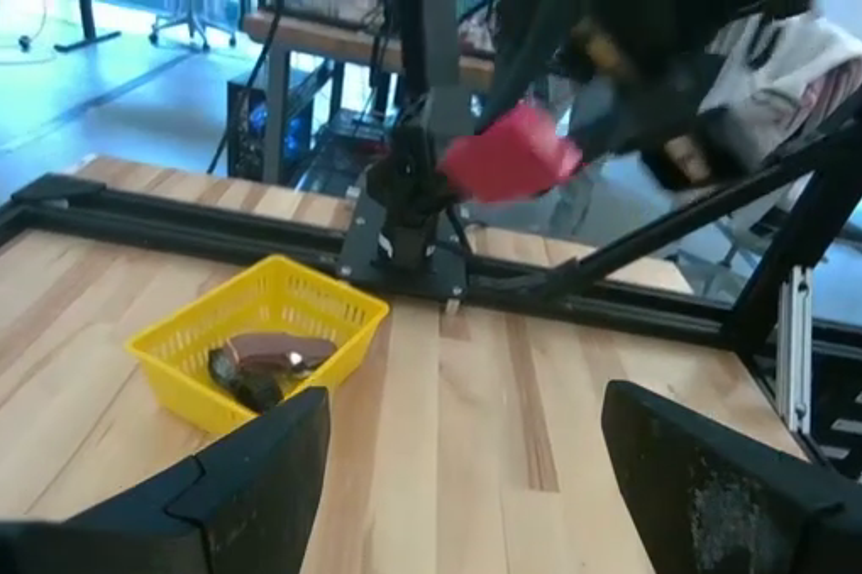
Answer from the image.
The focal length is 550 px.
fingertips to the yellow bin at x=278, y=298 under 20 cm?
no
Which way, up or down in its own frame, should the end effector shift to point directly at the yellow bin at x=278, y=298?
down
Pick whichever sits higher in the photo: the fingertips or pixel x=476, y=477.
the fingertips
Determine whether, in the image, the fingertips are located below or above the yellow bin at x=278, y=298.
below
